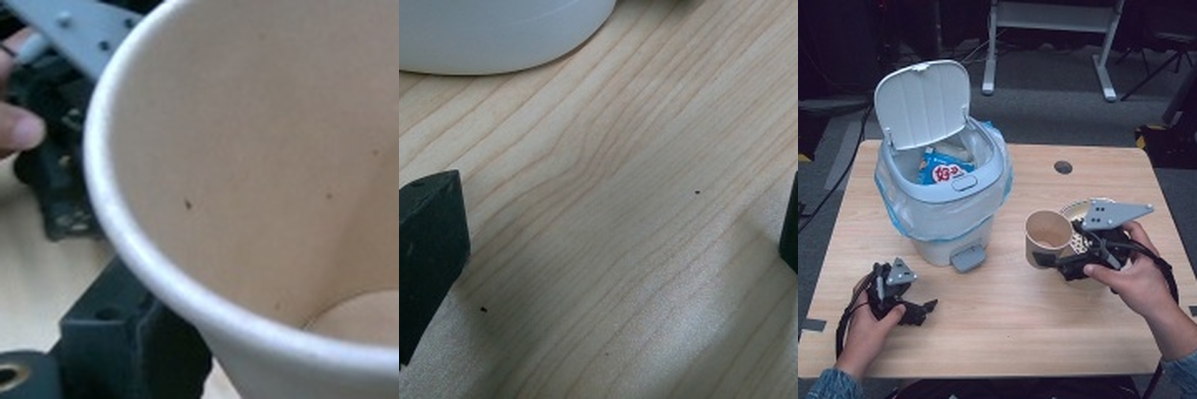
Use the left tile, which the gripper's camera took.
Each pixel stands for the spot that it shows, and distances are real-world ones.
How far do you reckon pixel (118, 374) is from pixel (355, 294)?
approximately 96 millimetres

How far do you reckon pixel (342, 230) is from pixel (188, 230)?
approximately 60 millimetres

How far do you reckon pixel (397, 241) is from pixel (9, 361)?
approximately 95 millimetres

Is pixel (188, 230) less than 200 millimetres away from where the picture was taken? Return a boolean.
true

